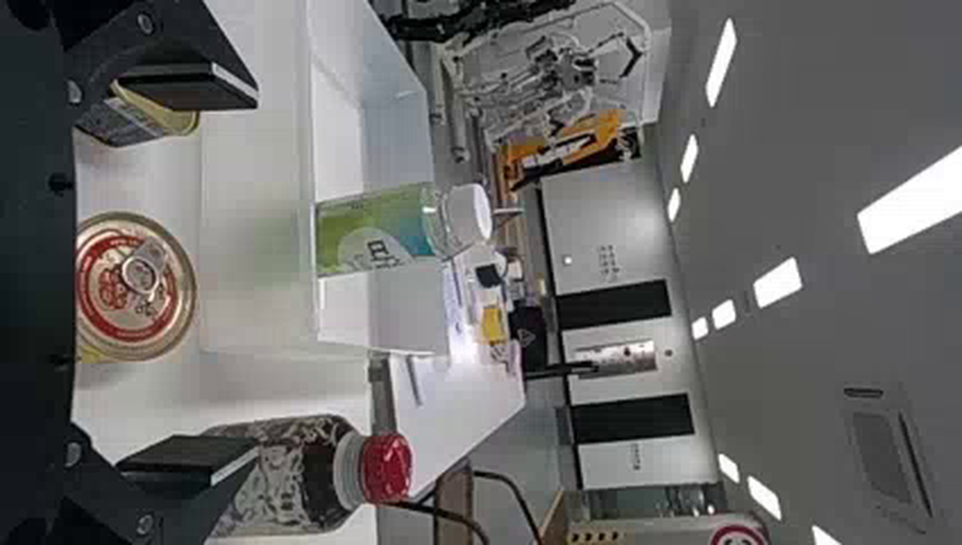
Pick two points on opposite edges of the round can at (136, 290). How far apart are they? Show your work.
Real size ≈ 7.6 cm
Opposite edges: (136, 216), (136, 359)
Size in the image = 359 - 216 = 143 px
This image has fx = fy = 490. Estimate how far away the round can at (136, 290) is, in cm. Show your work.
Depth = focal length × real size / size in the image = 490 × 7.6 / 143 = 26.0 cm
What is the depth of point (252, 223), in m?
0.331
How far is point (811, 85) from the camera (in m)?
3.541
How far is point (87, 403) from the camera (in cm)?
25.4
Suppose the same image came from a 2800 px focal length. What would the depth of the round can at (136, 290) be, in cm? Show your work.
Depth = focal length × real size / size in the image = 2800 × 7.6 / 143 = 148.8 cm
